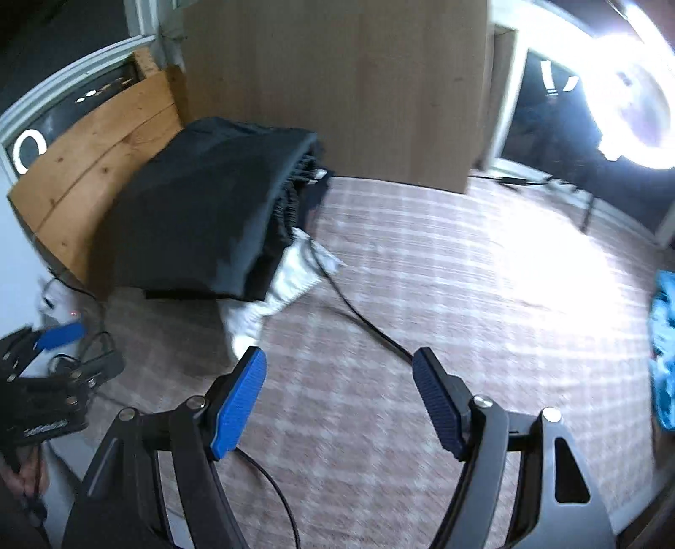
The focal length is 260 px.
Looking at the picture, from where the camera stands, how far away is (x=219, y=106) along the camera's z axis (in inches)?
13.69

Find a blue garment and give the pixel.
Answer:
(665, 346)

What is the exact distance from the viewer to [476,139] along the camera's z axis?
1.073 ft

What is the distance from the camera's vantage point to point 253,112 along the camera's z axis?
1.162 feet

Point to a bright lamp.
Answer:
(633, 109)
